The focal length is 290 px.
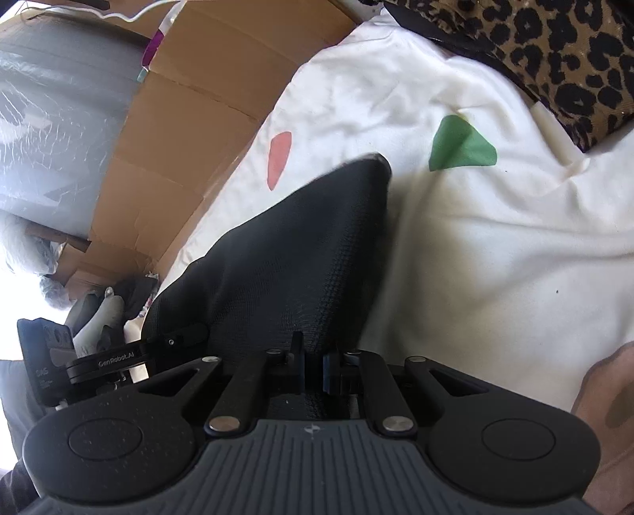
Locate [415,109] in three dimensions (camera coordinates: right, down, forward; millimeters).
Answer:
(76, -123, 191)

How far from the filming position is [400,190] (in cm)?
18.7

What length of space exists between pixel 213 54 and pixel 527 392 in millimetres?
478

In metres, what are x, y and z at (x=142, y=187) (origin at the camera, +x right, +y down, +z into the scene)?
(-0.348, -0.169, 0.505)

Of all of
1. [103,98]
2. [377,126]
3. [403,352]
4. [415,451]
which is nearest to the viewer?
[415,451]

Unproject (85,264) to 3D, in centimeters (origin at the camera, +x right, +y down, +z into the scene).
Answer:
(-63.7, -1.9, 63.5)

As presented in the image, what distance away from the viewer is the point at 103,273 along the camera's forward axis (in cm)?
68.9

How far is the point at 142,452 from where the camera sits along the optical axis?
4.3cm

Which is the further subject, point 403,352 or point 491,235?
point 403,352

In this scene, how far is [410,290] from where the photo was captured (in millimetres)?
172

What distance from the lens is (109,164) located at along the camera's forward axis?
439mm

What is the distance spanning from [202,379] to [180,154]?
0.50 metres

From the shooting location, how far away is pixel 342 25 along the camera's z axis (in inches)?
11.64

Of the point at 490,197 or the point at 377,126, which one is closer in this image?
the point at 490,197

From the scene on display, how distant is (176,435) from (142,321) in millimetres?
655

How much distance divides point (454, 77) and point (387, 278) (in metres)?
0.16

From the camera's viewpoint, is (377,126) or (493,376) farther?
(377,126)

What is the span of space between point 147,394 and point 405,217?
0.17 meters

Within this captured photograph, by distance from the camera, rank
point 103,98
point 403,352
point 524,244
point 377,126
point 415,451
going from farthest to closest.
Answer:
1. point 103,98
2. point 377,126
3. point 403,352
4. point 524,244
5. point 415,451

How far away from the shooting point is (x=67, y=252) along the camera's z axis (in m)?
0.58

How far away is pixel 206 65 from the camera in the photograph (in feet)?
1.05

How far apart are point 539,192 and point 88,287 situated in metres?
1.00

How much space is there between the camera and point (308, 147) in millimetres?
286
